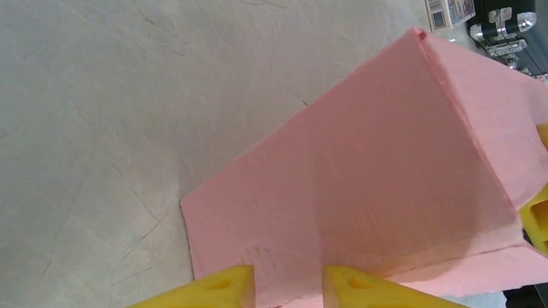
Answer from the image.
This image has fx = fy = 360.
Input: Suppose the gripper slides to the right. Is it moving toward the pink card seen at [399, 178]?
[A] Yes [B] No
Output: [A] Yes
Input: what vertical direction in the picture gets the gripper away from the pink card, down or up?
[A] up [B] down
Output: [B] down
